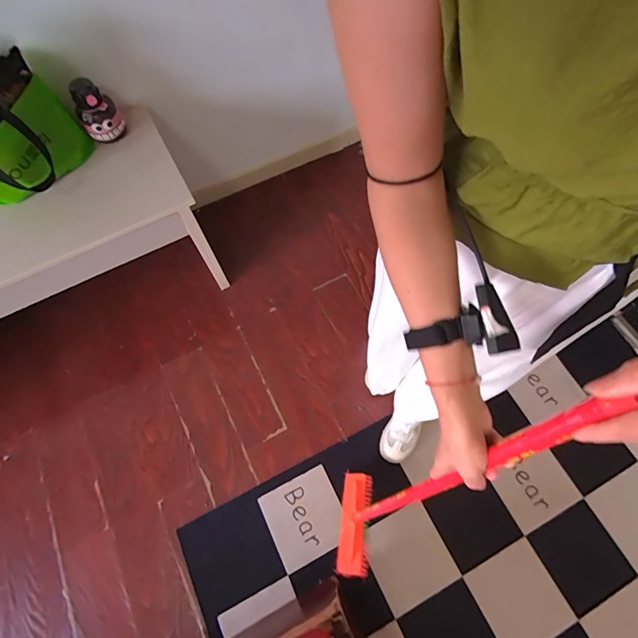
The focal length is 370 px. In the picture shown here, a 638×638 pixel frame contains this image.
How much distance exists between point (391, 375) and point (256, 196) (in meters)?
0.98

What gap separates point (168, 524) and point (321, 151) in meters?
1.51

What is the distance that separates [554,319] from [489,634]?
1.00m

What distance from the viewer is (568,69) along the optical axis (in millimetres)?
176

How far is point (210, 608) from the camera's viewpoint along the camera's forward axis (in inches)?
41.30

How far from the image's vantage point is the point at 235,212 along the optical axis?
154.8 centimetres

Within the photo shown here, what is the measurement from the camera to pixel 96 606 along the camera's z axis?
3.489 feet

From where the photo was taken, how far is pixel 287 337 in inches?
53.10

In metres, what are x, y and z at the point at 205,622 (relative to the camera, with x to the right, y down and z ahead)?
(-0.314, 0.841, 1.033)

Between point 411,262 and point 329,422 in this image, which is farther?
point 329,422

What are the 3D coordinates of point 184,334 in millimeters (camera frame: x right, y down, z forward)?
(-505, 59, 1400)

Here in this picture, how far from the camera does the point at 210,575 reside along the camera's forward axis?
3.540ft

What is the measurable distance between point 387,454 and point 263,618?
0.55m

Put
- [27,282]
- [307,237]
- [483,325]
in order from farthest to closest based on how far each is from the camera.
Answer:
[307,237] → [27,282] → [483,325]

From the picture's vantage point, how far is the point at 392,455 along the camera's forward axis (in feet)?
3.70

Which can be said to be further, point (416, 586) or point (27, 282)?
point (416, 586)

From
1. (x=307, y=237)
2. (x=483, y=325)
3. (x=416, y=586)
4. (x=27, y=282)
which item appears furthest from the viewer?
(x=307, y=237)

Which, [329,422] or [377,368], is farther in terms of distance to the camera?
[329,422]

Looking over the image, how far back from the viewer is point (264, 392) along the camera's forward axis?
1.27 meters

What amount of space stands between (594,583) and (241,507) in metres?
1.03

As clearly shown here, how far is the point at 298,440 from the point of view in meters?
1.21

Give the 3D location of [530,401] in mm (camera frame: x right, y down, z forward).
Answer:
(722, 282, 1271)

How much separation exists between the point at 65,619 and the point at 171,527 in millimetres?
353
